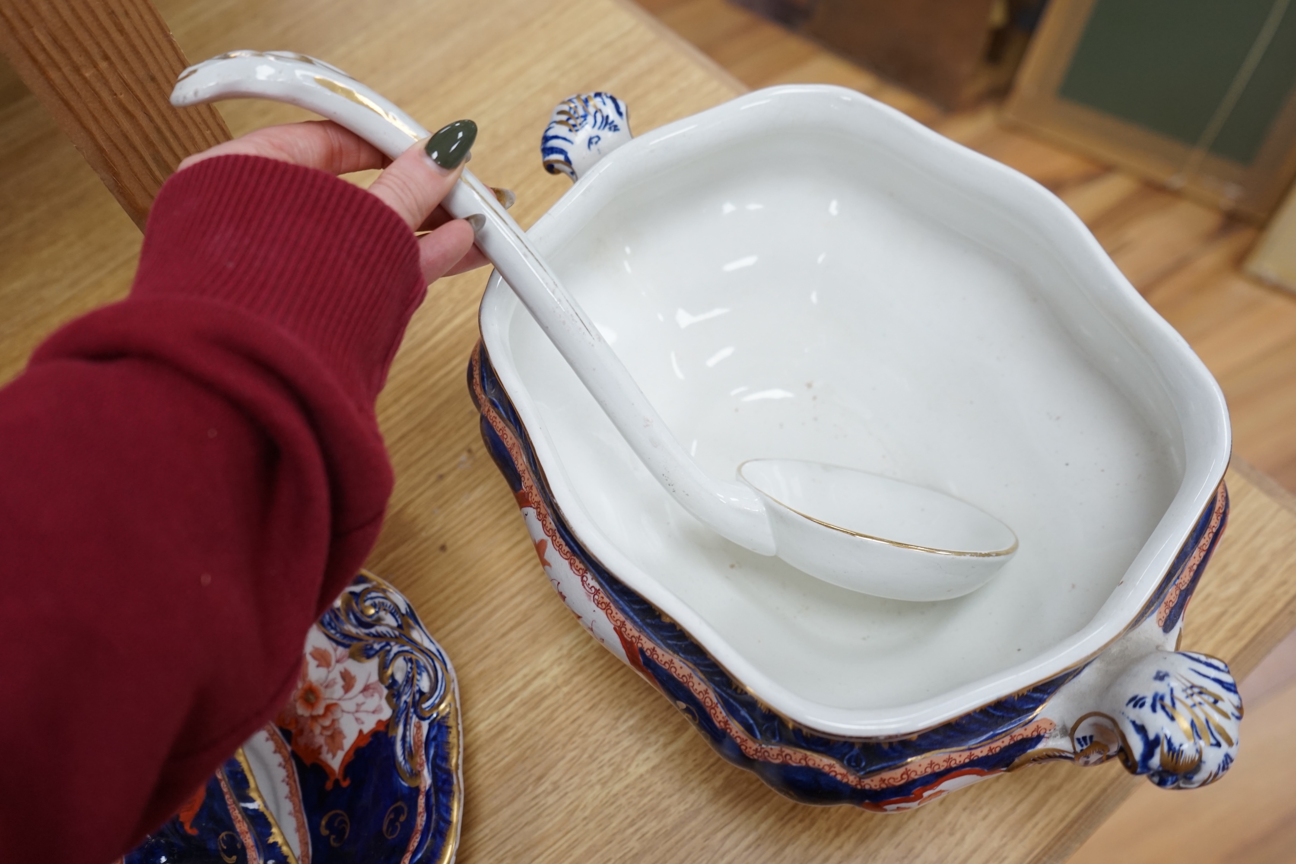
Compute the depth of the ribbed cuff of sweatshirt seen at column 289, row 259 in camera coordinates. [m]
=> Around 0.276 m.
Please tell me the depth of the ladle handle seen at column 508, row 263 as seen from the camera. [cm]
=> About 34.0 cm from the camera.
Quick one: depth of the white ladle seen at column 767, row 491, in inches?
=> 14.9 in, roughly.
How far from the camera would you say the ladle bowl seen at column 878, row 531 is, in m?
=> It's 0.375 m away.
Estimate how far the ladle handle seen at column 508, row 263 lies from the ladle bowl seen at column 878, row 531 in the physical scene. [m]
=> About 0.153 m.
